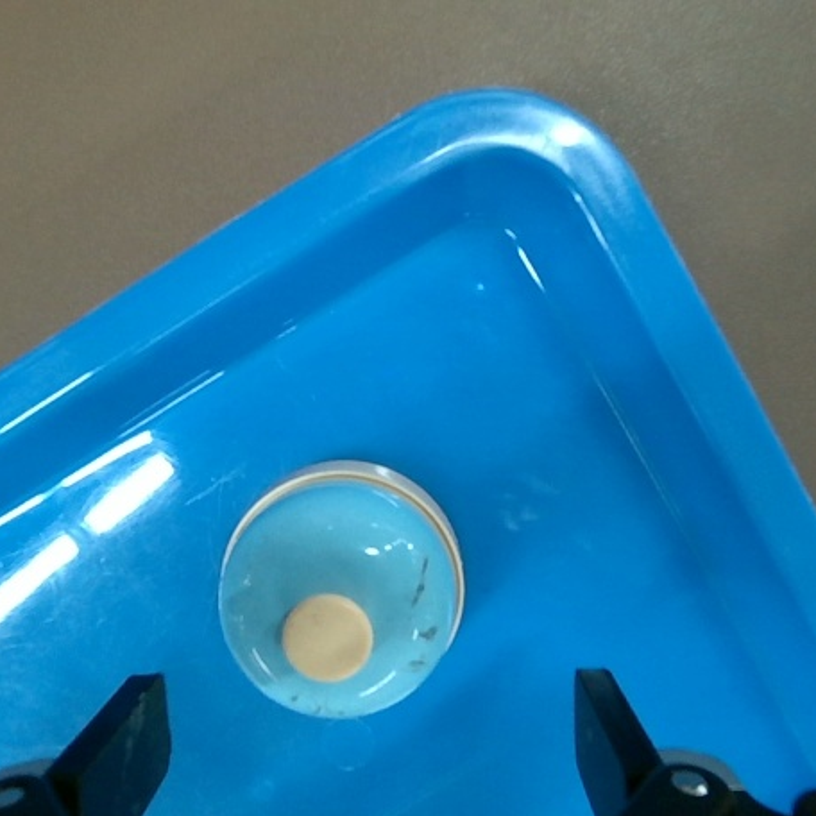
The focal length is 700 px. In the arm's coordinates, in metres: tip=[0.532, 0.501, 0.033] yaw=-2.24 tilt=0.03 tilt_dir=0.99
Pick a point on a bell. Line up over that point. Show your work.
Bell: at (344, 587)
Going straight down, the gripper lands at: (369, 684)
Gap right in the image ≈ -0.006 m
Gap up in the image ≈ 0.025 m
Image right, in the arm's axes = (cos(yaw), sin(yaw)) = (cos(-2.24), sin(-2.24)) = (-0.620, -0.784)
Image up, in the arm's axes = (-sin(yaw), cos(yaw)) = (0.784, -0.620)
Move = gap right × image right + gap up × image up = -0.006 × (-0.620, -0.784) + 0.025 × (0.784, -0.620) = (0.023, -0.011) m
Target = tip + move = (0.532, 0.501) + (0.023, -0.011) = (0.555, 0.490) m
Length of the move = √(0.023² + (-0.011)²) = 0.025 m
Lined up to begin with (within 0.02 m)? 0.025 ≥ 0.02, so no
